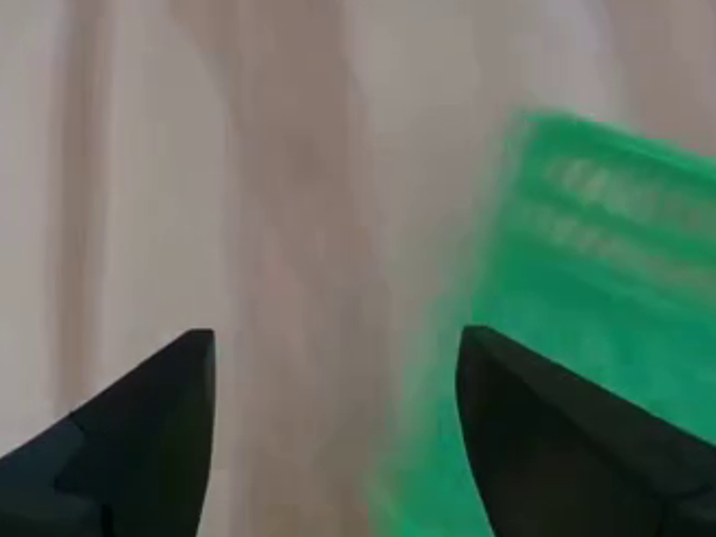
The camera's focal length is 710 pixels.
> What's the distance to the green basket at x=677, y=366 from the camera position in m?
Its depth is about 0.242 m.
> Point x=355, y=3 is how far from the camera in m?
0.286 m.
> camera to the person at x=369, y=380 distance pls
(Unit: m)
I can't find the person in this picture.
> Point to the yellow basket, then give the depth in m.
I don't see a yellow basket.
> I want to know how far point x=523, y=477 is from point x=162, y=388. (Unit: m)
Close to 0.044 m.
